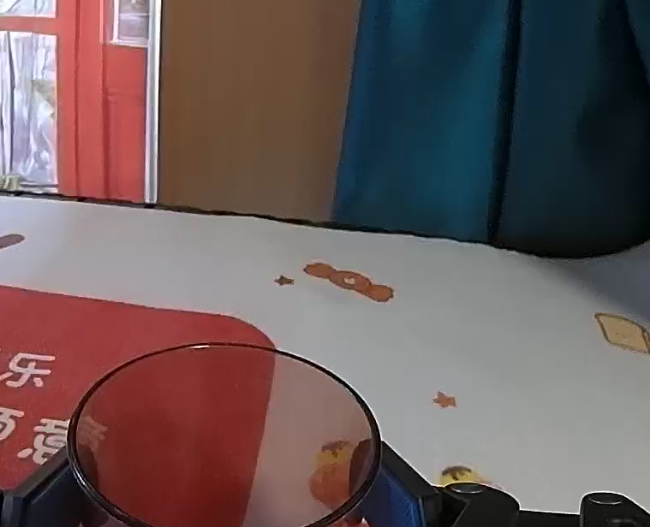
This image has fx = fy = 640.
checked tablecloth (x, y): checked tablecloth not visible
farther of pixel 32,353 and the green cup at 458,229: no green cup visible
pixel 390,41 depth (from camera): 425 mm
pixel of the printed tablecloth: 552,309
